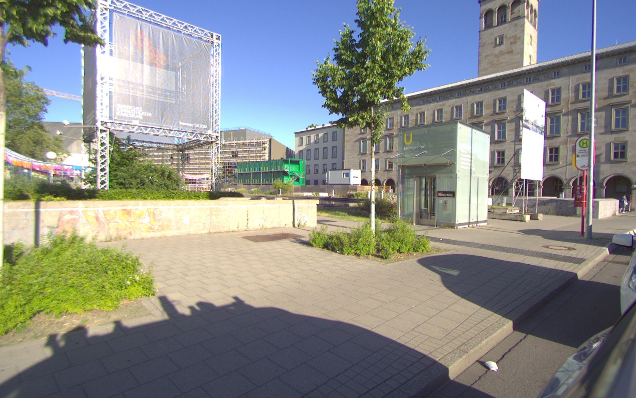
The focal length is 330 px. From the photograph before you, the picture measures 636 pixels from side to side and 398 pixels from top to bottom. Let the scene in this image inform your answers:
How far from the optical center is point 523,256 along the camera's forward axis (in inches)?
293

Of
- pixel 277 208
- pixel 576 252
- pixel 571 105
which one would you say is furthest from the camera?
pixel 571 105

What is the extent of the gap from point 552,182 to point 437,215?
48.7m

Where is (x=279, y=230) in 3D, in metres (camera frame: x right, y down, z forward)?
(-1.07, 1.05, 10.25)

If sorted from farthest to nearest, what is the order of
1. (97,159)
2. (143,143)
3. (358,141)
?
(358,141) > (143,143) > (97,159)

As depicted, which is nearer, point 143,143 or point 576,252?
point 576,252

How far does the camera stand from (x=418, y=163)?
568 inches

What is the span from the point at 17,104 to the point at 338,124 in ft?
233

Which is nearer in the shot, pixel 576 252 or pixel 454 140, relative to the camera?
pixel 576 252

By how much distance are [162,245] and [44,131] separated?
264 feet

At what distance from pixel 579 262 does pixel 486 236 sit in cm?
356

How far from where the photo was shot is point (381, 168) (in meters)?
70.8

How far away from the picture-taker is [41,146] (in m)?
60.1

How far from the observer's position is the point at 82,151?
55.4 ft

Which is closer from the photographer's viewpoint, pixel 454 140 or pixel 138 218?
pixel 138 218

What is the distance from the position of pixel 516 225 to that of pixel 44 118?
8144 cm

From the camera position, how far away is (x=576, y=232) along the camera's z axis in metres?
12.1

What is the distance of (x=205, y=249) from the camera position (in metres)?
7.03

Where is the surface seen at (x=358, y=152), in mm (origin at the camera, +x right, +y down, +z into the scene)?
(10280, -9402, 75425)

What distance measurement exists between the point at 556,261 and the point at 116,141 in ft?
57.7

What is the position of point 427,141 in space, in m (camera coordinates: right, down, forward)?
(4.91, -2.24, 14.25)

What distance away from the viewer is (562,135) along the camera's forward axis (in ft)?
154

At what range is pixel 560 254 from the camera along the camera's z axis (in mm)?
7723
